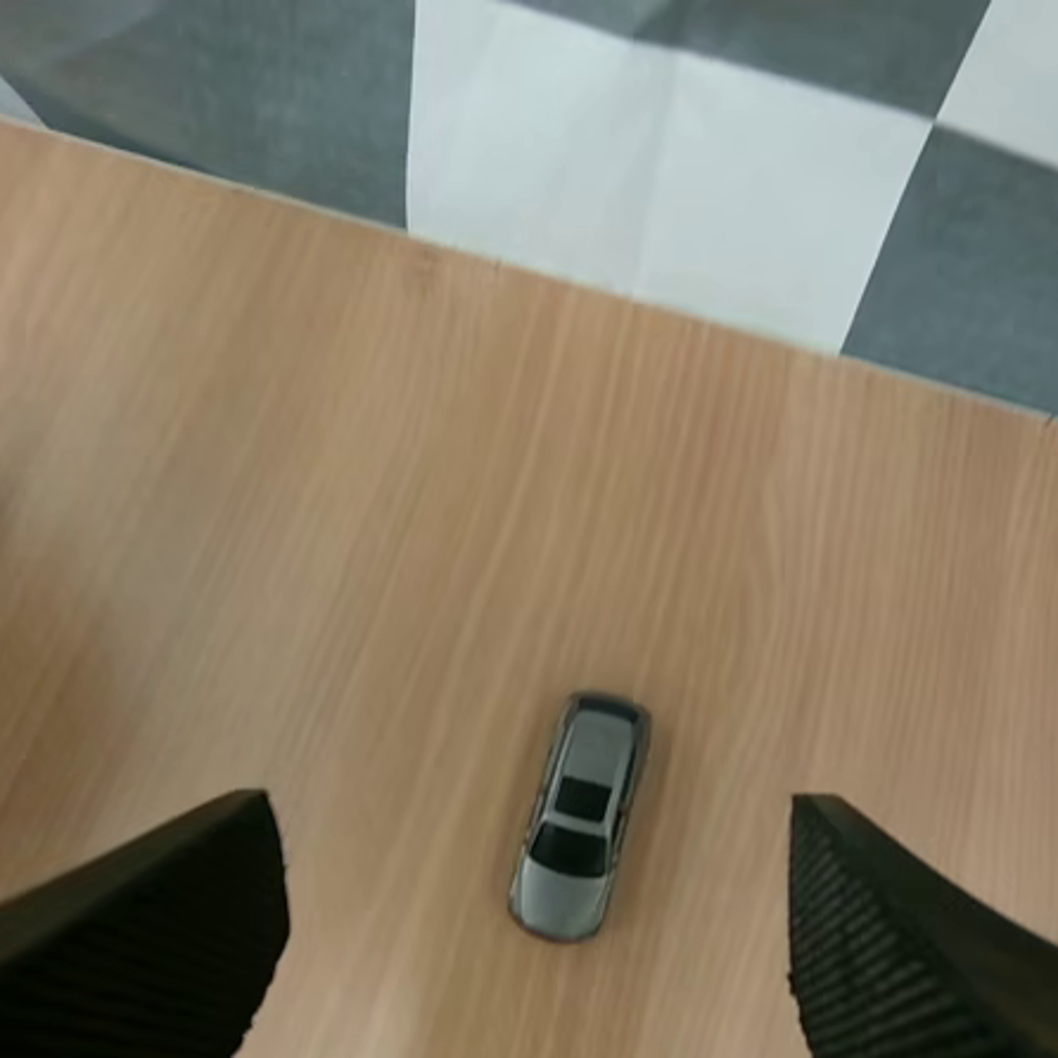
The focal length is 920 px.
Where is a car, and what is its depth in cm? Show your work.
Location: (577, 829)
Edges: (547, 938), (613, 695)
Span in the image = √((613 − 547)² + (938 − 695)²) = 252 px
True span ≈ 6.6 cm
Depth = focal length × true span ÷ span in the image = 920 × 6.6 ÷ 252 = 24.1 cm
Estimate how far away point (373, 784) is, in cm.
26.1
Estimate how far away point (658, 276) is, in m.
0.32
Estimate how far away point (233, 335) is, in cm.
30.0
